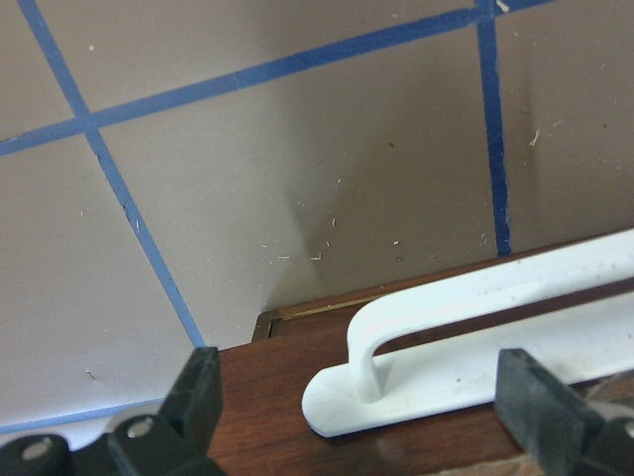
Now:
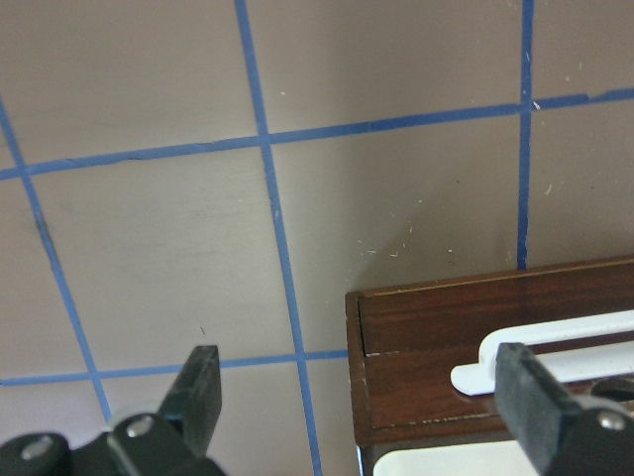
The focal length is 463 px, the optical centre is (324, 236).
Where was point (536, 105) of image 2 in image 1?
[502, 6]
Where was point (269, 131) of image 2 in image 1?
[90, 109]
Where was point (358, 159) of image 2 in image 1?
[232, 131]
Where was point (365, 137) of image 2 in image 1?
[234, 96]
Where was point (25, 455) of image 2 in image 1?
on the gripper
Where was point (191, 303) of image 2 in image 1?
[68, 346]
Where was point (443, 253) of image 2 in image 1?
[387, 247]
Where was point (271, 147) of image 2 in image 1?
[100, 131]
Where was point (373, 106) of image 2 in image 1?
[235, 45]
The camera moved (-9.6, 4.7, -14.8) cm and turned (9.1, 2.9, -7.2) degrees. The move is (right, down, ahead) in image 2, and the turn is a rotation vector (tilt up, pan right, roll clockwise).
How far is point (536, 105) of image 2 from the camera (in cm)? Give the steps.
Same point in image 1: (502, 6)
Lens distortion: small
Without the rotation = (502, 6) rotated by (-9.1, -2.9, 7.2) degrees = (487, 115)
Parallax in x = 487 - 536 = -49 px
Pixels from centre = 487 - 324 = 163 px
Depth = (focal length * move right - pixels from centre * move ahead) / parallax = (463 * (-9.6) - 163 * (-14.8)) / (-49) = (-4444.8 - (-2412.4)) / (-49) = -2032.4 / (-49) = 41.5 cm
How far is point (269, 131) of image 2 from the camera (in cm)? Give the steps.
Same point in image 1: (90, 109)
Lens distortion: small
Without the rotation = (90, 109) rotated by (-9.1, -2.9, 7.2) degrees = (82, 154)
Parallax in x = 82 - 269 = -187 px
Pixels from centre = 82 - 324 = -242 px
Depth = (focal length * move right - pixels from centre * move ahead) / parallax = (463 * (-9.6) - (-242) * (-14.8)) / (-187) = (-4444.8 - 3581.6) / (-187) = -8026.4 / (-187) = 42.9 cm
